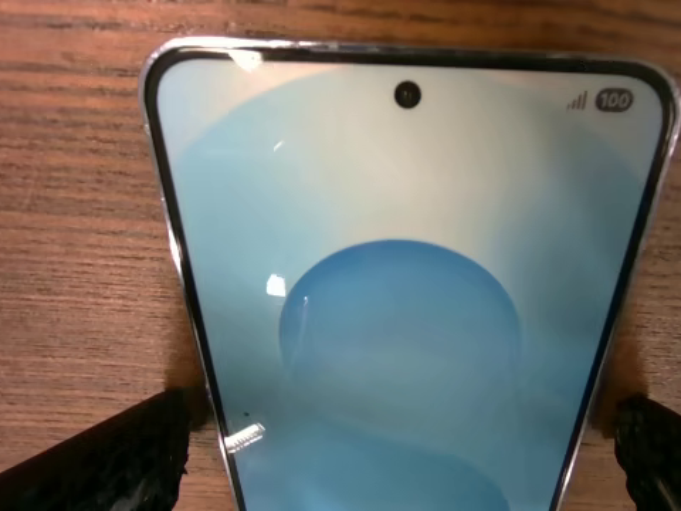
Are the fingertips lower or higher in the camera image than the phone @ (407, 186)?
lower
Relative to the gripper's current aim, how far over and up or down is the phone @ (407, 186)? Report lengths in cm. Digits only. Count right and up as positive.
[0.0, 5.0]
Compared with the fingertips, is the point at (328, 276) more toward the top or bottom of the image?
top
